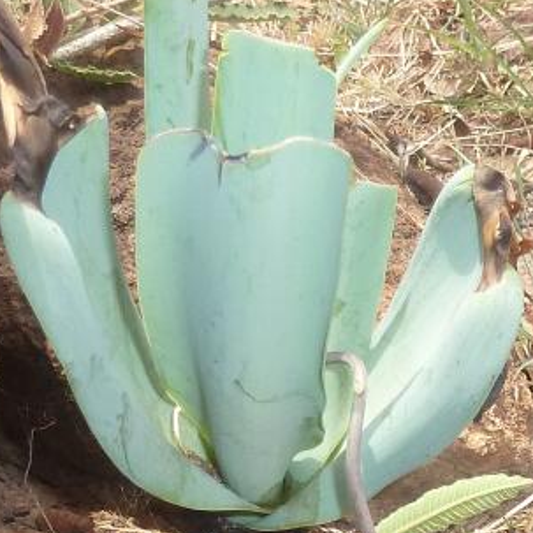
which of the spot at pixel [83, 454] and the green leaf blade near [445, 509] does the camera see from farther away
(1) the spot at pixel [83, 454]
(2) the green leaf blade near [445, 509]
Answer:
(1) the spot at pixel [83, 454]
What is the distance between the camera and the curved stalk?
(1) 41.5 cm
(2) 24.2 cm
(3) 121.3 cm
(4) 70.9 cm
Answer:
(4) 70.9 cm
Give the 3D distance separating the curved stalk near [368, 523] and the green leaf blade near [445, 509].
(1) 5.7 cm
(2) 12.9 cm
(3) 19.4 cm
(4) 8.5 cm
Answer:
(1) 5.7 cm
Can you tell how far the broad leaf near [102, 328] is from the camera?
(1) 70.3 cm
(2) 47.6 cm
Answer:
(1) 70.3 cm
I'd like the distance from the camera to the spot at pixel [423, 408].
(1) 7.7 cm
(2) 34.0 cm
(3) 16.2 cm
(4) 71.3 cm
Answer:
(4) 71.3 cm
Could you estimate how far the spot at pixel [78, 173] is from the camera?
(1) 68.9 cm
(2) 31.4 cm
Answer:
(1) 68.9 cm
